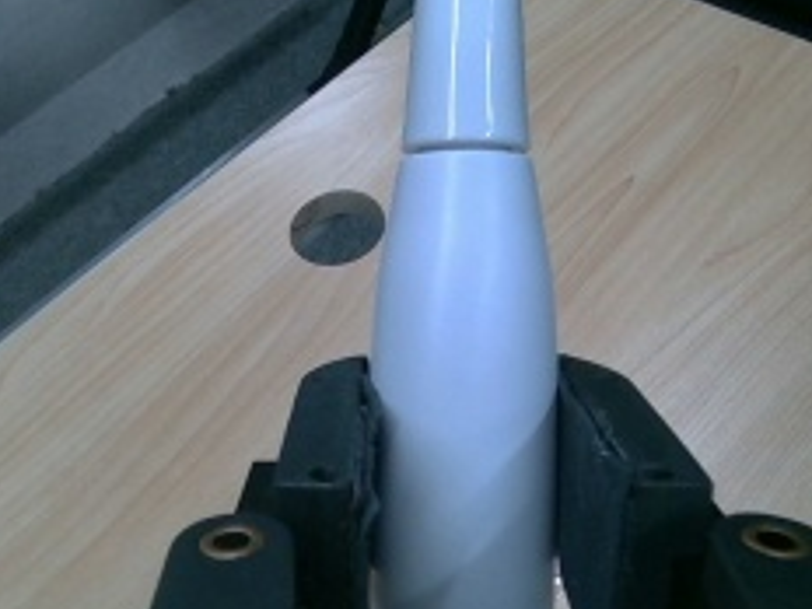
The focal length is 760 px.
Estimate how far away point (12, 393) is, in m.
0.37
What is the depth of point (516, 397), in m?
0.09
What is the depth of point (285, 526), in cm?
7.4
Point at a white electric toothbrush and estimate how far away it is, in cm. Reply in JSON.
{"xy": [467, 306], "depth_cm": 8.9}
